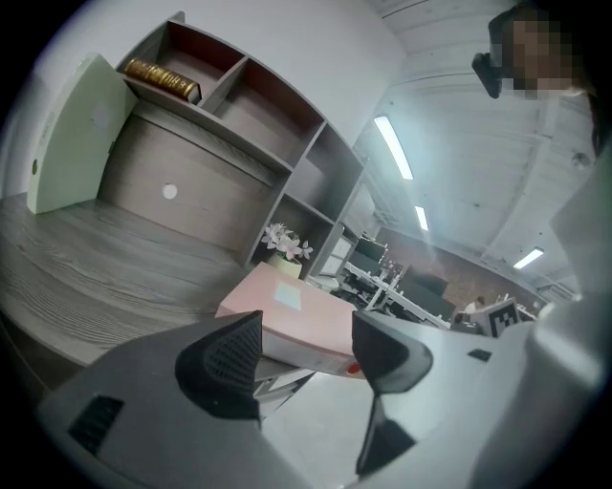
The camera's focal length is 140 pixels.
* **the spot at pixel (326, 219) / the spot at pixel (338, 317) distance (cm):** 34
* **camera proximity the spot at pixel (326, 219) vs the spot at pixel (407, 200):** spot at pixel (326, 219)
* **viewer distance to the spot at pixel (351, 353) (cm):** 19
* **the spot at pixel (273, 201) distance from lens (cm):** 41
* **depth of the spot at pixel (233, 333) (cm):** 8
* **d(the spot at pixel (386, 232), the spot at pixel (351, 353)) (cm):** 548
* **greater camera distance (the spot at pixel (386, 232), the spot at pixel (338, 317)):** spot at pixel (386, 232)
